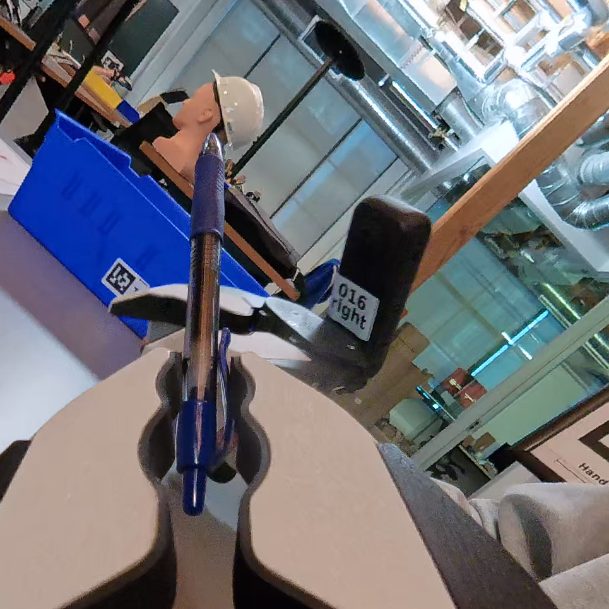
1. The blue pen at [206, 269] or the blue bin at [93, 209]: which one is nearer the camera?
The blue pen, by the look of it.
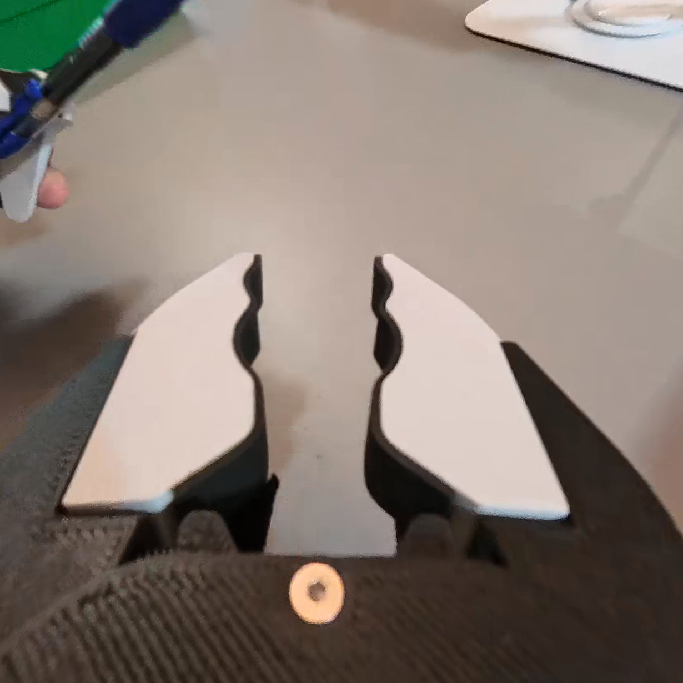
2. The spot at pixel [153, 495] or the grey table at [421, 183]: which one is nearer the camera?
The spot at pixel [153, 495], by the look of it.
